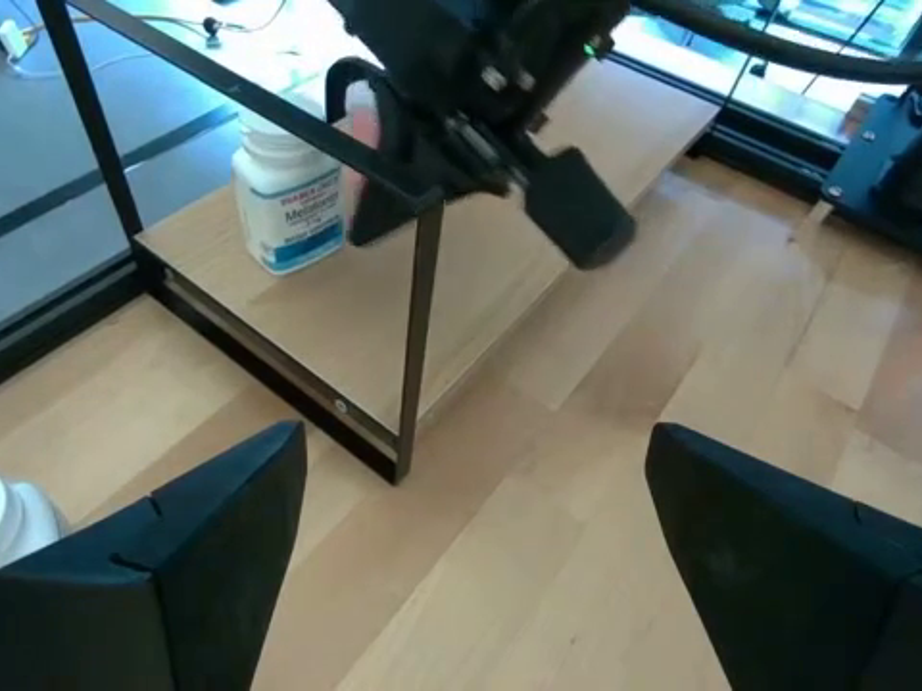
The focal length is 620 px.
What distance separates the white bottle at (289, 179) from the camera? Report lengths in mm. 302
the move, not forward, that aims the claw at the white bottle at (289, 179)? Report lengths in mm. left 75, then up 31
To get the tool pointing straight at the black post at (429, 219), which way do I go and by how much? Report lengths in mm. left 8, then up 29
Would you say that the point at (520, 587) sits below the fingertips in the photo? yes
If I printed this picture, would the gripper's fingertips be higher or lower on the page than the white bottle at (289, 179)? lower
